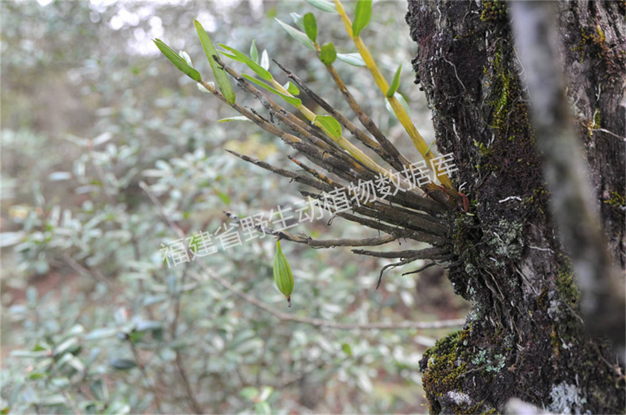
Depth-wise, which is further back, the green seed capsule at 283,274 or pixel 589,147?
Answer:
the green seed capsule at 283,274
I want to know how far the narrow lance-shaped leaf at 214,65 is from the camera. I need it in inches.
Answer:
11.0 inches
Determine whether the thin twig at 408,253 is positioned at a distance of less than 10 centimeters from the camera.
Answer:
nope
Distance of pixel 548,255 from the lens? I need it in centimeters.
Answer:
25.5 centimeters
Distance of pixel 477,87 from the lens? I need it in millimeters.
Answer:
280 millimeters
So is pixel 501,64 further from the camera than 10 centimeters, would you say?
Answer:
yep
